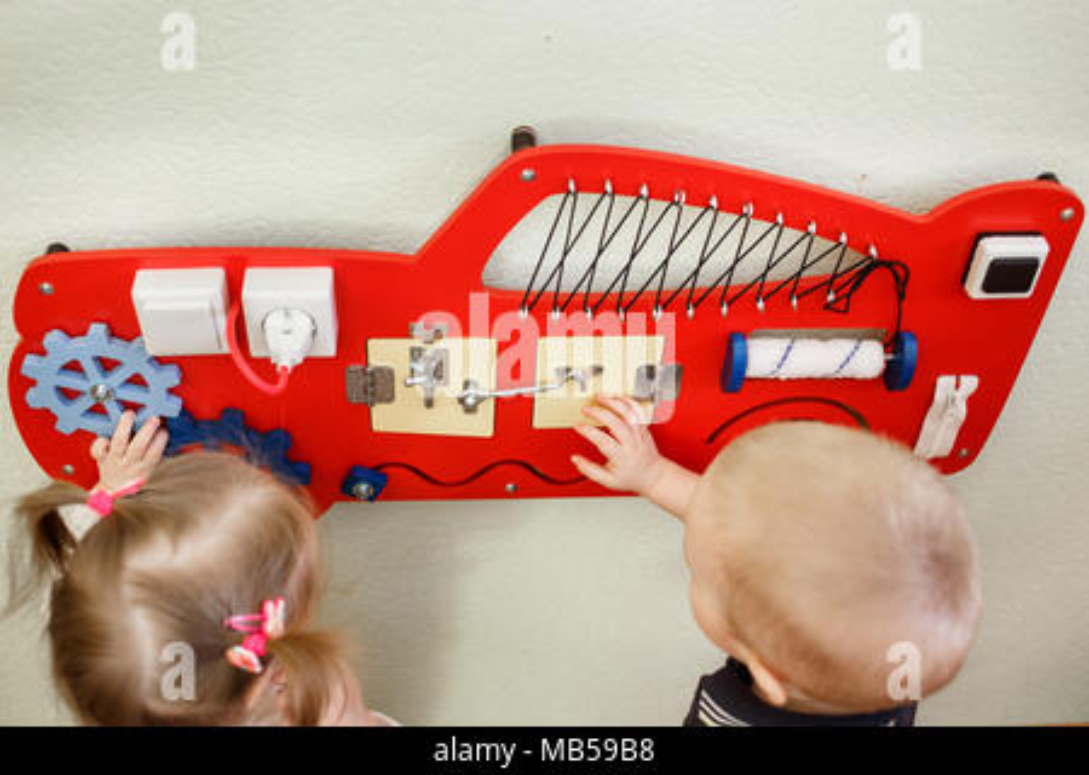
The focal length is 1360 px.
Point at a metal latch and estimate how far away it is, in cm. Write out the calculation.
Location: (562, 379)
Endpoints: (458, 400), (601, 371)
Span in the image = sqrt((601 - 458)^2 + (400 - 371)^2) = 146 px
Real span: about 10.2 cm
Depth = focal length * real span / span in the image = 1360 * 10.2 / 146 = 95.0 cm
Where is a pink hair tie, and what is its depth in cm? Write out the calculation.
Location: (255, 635)
Endpoints: (238, 667), (277, 599)
Span in the image = sqrt((277 - 238)^2 + (667 - 599)^2) = 78 px
Real span: about 5.0 cm
Depth = focal length * real span / span in the image = 1360 * 5.0 / 78 = 87.2 cm
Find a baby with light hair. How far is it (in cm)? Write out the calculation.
Location: (811, 567)
Endpoints: (589, 408), (952, 674)
Span in the image = sqrt((952 - 589)^2 + (674 - 408)^2) = 450 px
Real span: about 28.1 cm
Depth = focal length * real span / span in the image = 1360 * 28.1 / 450 = 84.9 cm
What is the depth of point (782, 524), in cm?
84.7
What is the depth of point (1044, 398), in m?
1.03
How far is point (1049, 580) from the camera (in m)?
1.17
